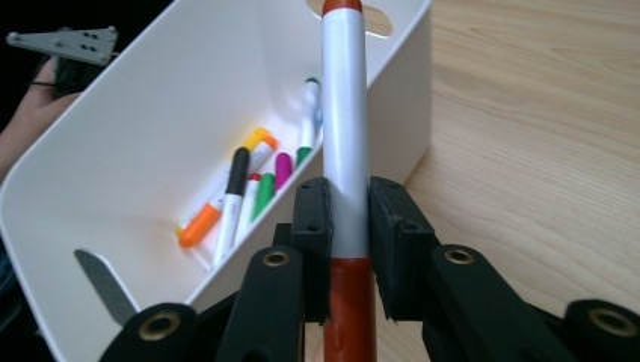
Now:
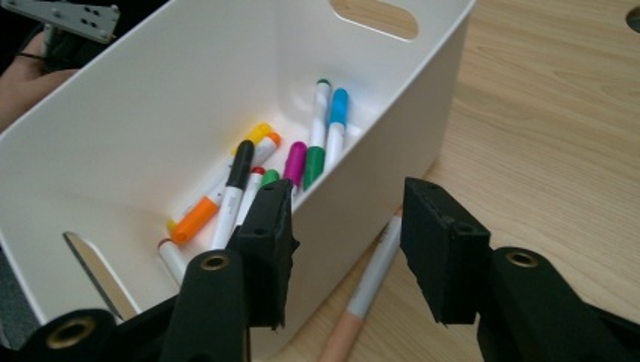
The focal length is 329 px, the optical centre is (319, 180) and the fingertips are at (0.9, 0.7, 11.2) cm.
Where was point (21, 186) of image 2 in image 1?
[35, 210]
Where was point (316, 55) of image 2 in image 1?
[302, 55]
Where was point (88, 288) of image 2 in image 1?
[96, 304]
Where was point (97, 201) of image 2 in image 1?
[106, 216]
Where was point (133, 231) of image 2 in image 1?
[143, 241]
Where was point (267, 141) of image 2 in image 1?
[263, 145]
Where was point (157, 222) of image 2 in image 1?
[165, 229]
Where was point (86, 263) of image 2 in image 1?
[96, 278]
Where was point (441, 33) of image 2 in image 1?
[405, 27]
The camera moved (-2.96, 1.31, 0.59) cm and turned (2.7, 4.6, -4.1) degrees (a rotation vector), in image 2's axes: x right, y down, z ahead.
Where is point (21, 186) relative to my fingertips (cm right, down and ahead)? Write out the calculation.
In image 1: (35, 210)
Lens distortion: small
Without the rotation = (35, 210) rotated by (-2.7, -4.6, 4.1) degrees = (-18, 206)
Shift in x = -18 − 21 = -39 px
Pixels from centre = -18 − 319 = -337 px
Depth = (focal length × move right − pixels from centre × move ahead) ÷ shift = (329 × (-2.96) − (-337) × 0.59) ÷ (-39) = (-973.84 − (-198.83)) ÷ (-39) = -775.01 ÷ (-39) = 19.9 cm
Right of the camera ≈ -18.2 cm
Down from the camera ≈ 0.3 cm
Offset = (right, down, depth) − fingertips = (-18.2, 0.3, 19.9) − (0.9, 0.7, 11.2) = (-19.1, -0.4, 8.7) cm
Between the fingers? no
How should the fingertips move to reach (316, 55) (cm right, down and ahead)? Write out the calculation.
In image 1: (302, 55)
Lens distortion: small
Without the rotation = (302, 55) rotated by (-2.7, -4.6, 4.1) degrees = (284, 70)
Shift in x = 284 − 316 = -32 px
Pixels from centre = 284 − 319 = -35 px
Depth = (focal length × move right − pixels from centre × move ahead) ÷ shift = (329 × (-2.96) − (-35) × 0.59) ÷ (-32) = (-973.84 − (-20.65)) ÷ (-32) = -953.19 ÷ (-32) = 29.8 cm
Right of the camera ≈ -0.3 cm
Down from the camera ≈ -11.5 cm
Offset = (right, down, depth) − fingertips = (-0.3, -11.5, 29.8) − (0.9, 0.7, 11.2) = (-1.2, -12.2, 18.6) cm
Between the fingers? no
